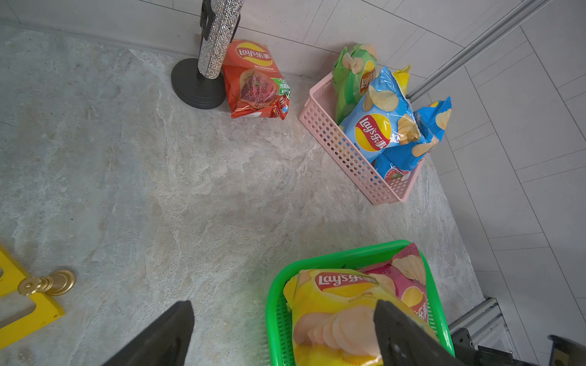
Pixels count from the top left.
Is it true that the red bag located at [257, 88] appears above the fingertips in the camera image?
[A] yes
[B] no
[A] yes
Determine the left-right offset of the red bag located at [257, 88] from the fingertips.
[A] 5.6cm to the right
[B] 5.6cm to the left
[B] 5.6cm to the left
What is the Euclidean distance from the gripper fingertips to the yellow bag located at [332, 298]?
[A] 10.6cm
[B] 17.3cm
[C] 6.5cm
[B] 17.3cm
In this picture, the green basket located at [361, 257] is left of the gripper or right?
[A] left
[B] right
[B] right
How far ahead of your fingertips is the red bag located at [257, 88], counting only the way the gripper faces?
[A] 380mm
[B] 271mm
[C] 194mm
[A] 380mm
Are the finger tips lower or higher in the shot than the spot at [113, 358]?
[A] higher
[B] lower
[A] higher
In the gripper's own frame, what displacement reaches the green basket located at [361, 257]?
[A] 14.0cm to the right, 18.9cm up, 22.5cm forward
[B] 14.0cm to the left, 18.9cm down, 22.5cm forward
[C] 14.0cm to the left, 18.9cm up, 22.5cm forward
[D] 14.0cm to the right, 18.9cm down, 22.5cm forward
[D] 14.0cm to the right, 18.9cm down, 22.5cm forward
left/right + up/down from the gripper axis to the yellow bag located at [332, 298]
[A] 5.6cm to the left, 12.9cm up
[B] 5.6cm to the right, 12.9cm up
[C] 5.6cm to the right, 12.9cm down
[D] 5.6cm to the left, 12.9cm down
[C] 5.6cm to the right, 12.9cm down
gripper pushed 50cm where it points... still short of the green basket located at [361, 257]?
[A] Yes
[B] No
[B] No
